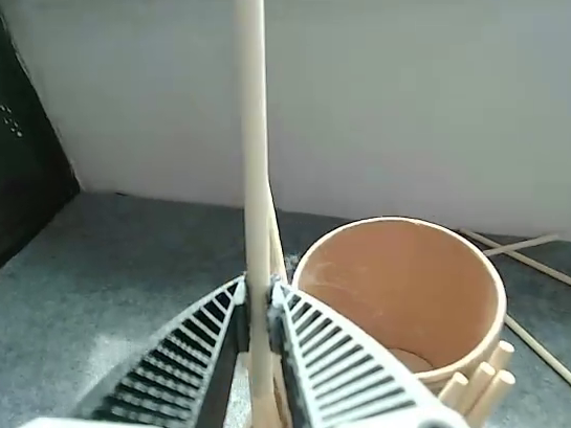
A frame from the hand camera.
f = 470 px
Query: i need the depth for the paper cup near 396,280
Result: 22.3 centimetres
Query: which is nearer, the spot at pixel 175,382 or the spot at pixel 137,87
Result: The spot at pixel 175,382
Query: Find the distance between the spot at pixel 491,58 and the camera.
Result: 35.6 centimetres
